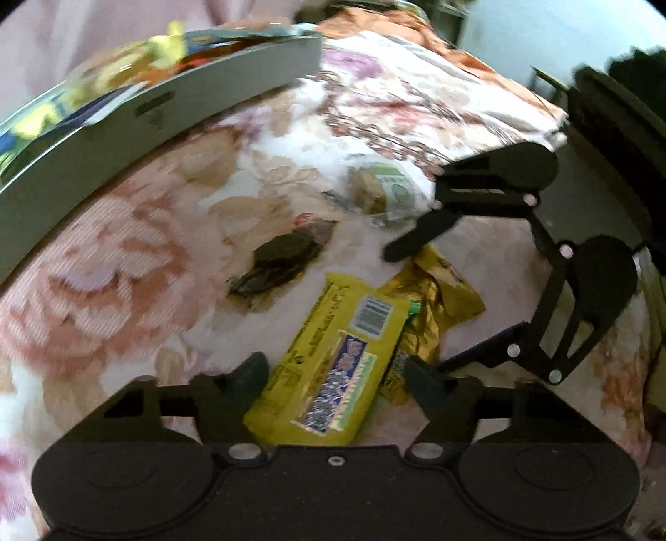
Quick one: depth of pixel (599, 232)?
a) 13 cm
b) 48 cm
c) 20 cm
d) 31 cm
a

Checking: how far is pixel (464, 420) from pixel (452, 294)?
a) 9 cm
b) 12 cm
b

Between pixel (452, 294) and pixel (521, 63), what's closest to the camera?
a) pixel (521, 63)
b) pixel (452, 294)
b

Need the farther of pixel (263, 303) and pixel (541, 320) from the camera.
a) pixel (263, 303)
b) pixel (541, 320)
a

